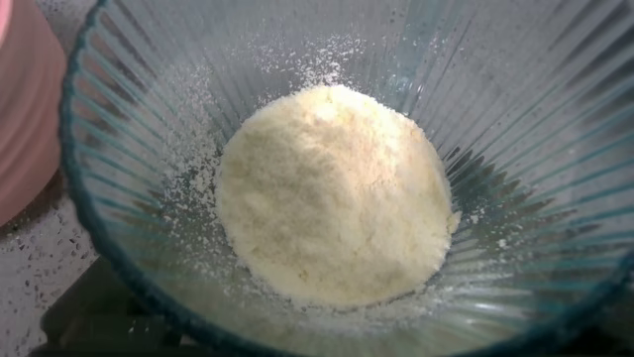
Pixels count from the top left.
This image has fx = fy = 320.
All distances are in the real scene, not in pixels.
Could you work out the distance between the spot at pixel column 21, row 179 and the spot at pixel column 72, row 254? 0.042 meters
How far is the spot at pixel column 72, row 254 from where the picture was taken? 0.146 meters
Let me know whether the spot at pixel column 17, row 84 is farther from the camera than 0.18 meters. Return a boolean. False
